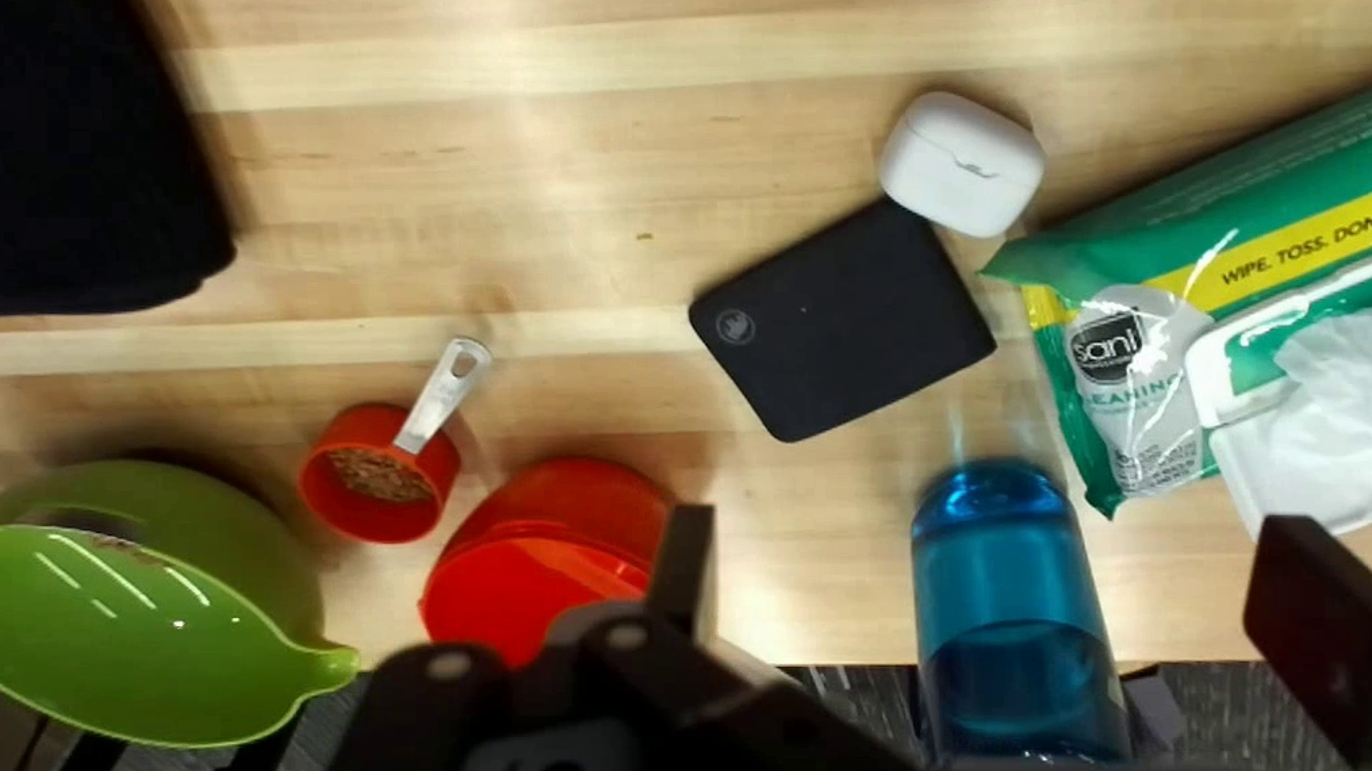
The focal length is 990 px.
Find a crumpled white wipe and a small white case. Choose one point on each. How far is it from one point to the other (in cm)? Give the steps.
Crumpled white wipe: pixel (1368, 399), depth: about 39.6 cm
Small white case: pixel (965, 162), depth: about 38.9 cm
Offset in the image plane: about 18.6 cm
Depth offset = 39.6 - 38.9 = 0.7 cm
Straight-line distance = sqrt(offset in the image plane^2 + depth offset^2) = sqrt(18.6^2 + 0.7^2) = 18.6 cm
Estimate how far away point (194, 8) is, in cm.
39.1
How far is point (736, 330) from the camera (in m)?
0.458
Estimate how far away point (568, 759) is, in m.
0.111
